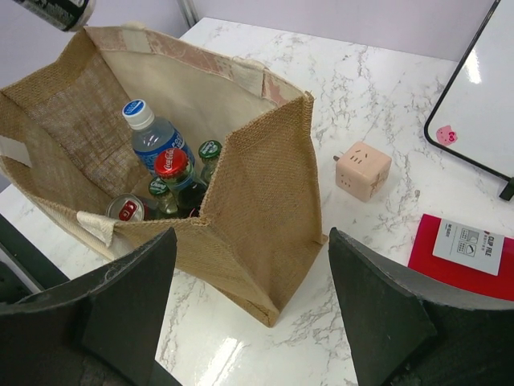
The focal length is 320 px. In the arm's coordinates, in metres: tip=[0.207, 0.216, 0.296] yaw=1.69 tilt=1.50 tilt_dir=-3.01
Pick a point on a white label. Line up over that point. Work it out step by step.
White label: pixel (470, 247)
Going straight down, the gripper lands at: (302, 347)
Gap right in the picture ~ 0.218 m
Gap up in the picture ~ 0.101 m
Picture right, in the arm's axes = (cos(yaw), sin(yaw)) = (cos(1.69), sin(1.69)) = (-0.119, 0.993)
Picture up, in the arm's axes = (-sin(yaw), cos(yaw)) = (-0.993, -0.119)
Move = gap right * picture right + gap up * picture up = 0.218 * (-0.119, 0.993) + 0.101 * (-0.993, -0.119) = (-0.126, 0.204) m
New position = tip + move = (0.207, 0.216) + (-0.126, 0.204) = (0.081, 0.420) m
Distance to move = sqrt((-0.126)**2 + 0.204**2) = 0.240 m
Lined up before moving (within 0.02 m)? 0.240 >= 0.02, so no
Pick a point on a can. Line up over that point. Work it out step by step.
Can: pixel (125, 208)
Going straight down, the gripper lands at: (302, 347)
Gap right in the picture ~ -0.185 m
Gap up in the picture ~ 0.136 m
Picture right, in the arm's axes = (cos(yaw), sin(yaw)) = (cos(1.69), sin(1.69)) = (-0.119, 0.993)
Picture up, in the arm's axes = (-sin(yaw), cos(yaw)) = (-0.993, -0.119)
Move = gap right * picture right + gap up * picture up = -0.185 * (-0.119, 0.993) + 0.136 * (-0.993, -0.119) = (-0.113, -0.200) m
New position = tip + move = (0.207, 0.216) + (-0.113, -0.200) = (0.094, 0.016) m
Distance to move = sqrt((-0.113)**2 + (-0.200)**2) = 0.230 m
Lined up before moving (within 0.02 m)? 0.230 >= 0.02, so no
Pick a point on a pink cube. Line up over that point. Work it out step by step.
Pink cube: pixel (363, 168)
Going straight down, the gripper lands at: (302, 347)
Gap right in the picture ~ 0.108 m
Gap up in the picture ~ 0.209 m
Picture right, in the arm's axes = (cos(yaw), sin(yaw)) = (cos(1.69), sin(1.69)) = (-0.119, 0.993)
Picture up, in the arm's axes = (-sin(yaw), cos(yaw)) = (-0.993, -0.119)
Move = gap right * picture right + gap up * picture up = 0.108 * (-0.119, 0.993) + 0.209 * (-0.993, -0.119) = (-0.220, 0.082) m
New position = tip + move = (0.207, 0.216) + (-0.220, 0.082) = (-0.013, 0.298) m
Distance to move = sqrt((-0.220)**2 + 0.082**2) = 0.235 m
Lined up before moving (within 0.02 m)? 0.235 >= 0.02, so no
